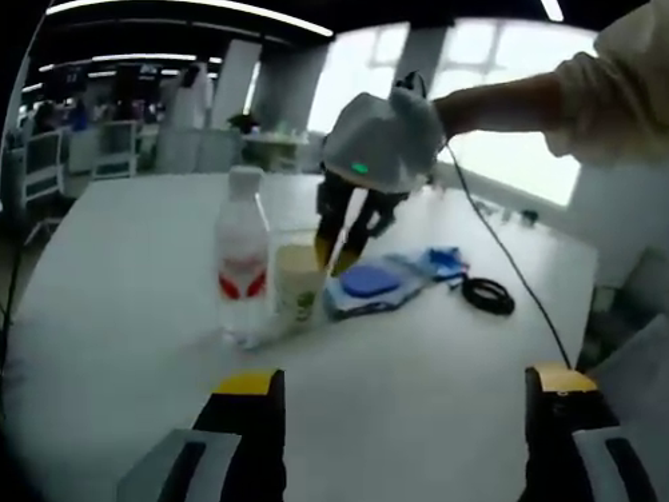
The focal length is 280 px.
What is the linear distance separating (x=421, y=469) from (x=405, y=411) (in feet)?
0.211

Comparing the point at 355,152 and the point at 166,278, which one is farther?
the point at 166,278

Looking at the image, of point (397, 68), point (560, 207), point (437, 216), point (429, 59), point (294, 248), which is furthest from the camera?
point (397, 68)

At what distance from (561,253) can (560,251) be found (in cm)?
4.0

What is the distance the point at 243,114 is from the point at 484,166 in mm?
2864

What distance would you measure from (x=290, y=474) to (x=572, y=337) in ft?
1.647

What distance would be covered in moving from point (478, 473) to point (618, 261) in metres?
2.408

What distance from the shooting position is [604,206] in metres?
1.450

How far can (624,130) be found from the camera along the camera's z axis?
0.486 feet

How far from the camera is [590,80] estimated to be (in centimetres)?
15.1

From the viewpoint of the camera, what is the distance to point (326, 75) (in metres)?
4.019

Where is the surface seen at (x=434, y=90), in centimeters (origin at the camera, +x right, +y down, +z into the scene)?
(100.4, -177.6, 260.6)

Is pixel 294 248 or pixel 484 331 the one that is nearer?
pixel 294 248

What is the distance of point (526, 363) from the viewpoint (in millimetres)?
301

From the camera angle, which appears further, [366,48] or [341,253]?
[366,48]

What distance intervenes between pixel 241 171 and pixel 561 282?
0.817m

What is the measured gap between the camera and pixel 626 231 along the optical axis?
1303 millimetres

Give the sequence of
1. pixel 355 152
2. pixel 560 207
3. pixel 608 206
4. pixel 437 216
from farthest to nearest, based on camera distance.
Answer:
pixel 560 207, pixel 608 206, pixel 437 216, pixel 355 152

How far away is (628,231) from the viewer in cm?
129.4

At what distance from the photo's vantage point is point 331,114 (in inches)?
156.27

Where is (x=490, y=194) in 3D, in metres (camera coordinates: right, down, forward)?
(1.421, -0.538, 2.300)

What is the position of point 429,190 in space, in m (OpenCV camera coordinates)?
(0.536, -0.353, 1.542)

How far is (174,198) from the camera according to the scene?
673 millimetres
